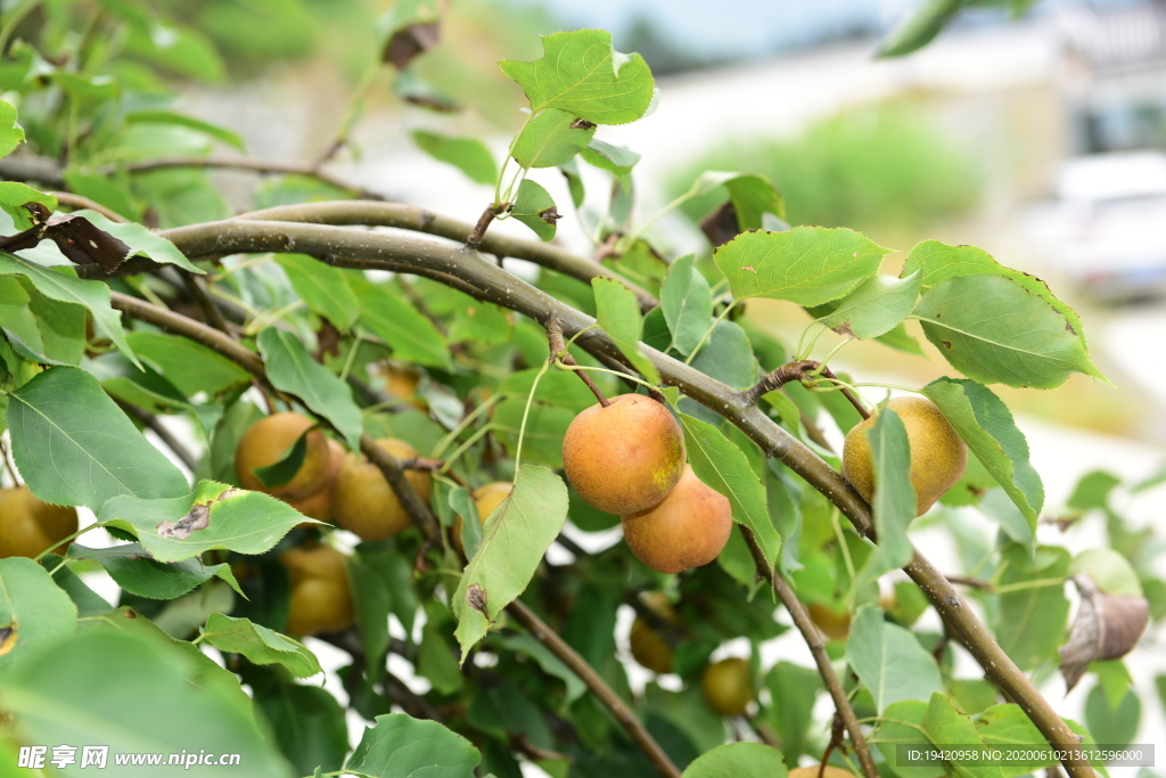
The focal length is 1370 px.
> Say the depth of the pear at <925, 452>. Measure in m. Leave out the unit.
0.556
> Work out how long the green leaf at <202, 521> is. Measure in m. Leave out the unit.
0.081
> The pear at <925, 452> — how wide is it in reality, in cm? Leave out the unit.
5.1
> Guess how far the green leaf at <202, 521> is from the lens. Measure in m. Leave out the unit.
0.533
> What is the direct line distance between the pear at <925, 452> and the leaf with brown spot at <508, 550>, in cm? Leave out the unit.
17.3
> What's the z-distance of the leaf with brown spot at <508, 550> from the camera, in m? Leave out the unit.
0.545
